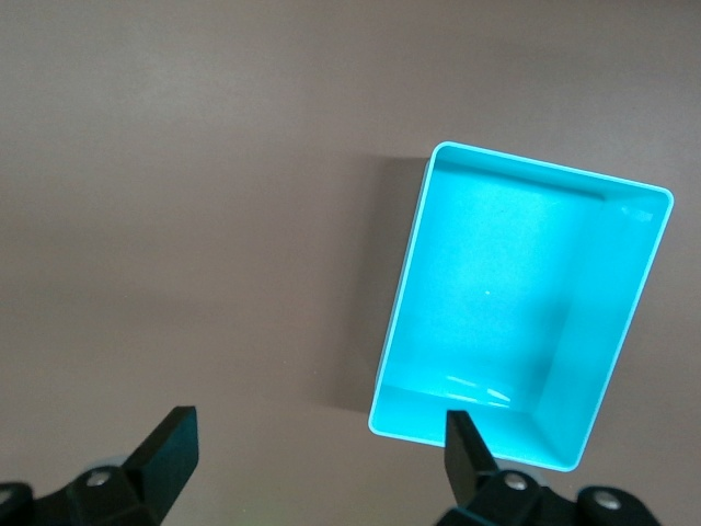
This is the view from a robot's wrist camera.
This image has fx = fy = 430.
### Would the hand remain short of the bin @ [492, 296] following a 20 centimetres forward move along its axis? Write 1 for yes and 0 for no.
1

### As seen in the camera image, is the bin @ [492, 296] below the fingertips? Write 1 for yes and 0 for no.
0.

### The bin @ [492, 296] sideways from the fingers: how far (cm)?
18.8 centimetres right to line up with the bin @ [492, 296].

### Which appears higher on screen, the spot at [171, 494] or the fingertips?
The fingertips are higher in the image.

